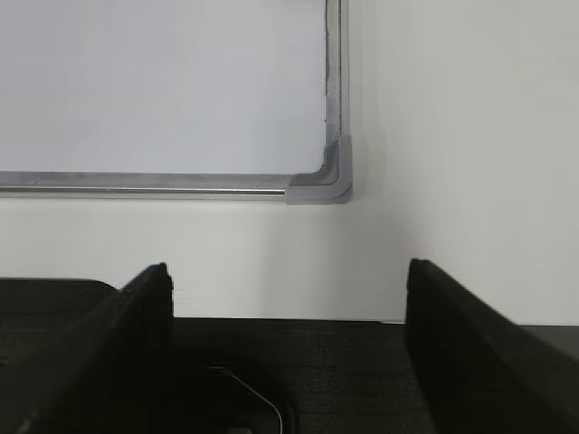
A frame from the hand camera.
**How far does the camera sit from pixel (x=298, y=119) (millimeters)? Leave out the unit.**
329

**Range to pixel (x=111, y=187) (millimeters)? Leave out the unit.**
313

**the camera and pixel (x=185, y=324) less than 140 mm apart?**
No.

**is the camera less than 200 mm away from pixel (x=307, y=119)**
No.

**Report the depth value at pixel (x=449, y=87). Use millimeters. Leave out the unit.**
335

